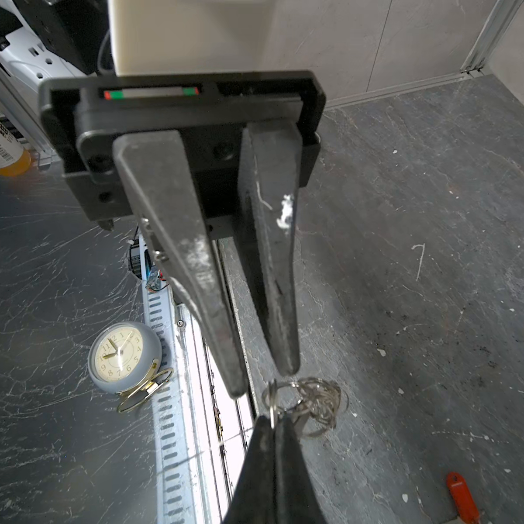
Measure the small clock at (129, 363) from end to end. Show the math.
Real size ≈ 10.3 cm
Edges: (101, 332), (154, 391)
Size in the image = √((154 - 101)² + (391 - 332)²) = 79 px
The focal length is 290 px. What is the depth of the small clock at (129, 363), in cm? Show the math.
Distance from the camera = focal length · real size / size in the image = 290 · 10.3 / 79 = 37.8 cm
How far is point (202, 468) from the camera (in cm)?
36.8
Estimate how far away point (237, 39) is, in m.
0.094
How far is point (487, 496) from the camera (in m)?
0.355
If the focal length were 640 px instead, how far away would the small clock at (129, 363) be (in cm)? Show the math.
Distance from the camera = focal length · real size / size in the image = 640 · 10.3 / 79 = 83.4 cm
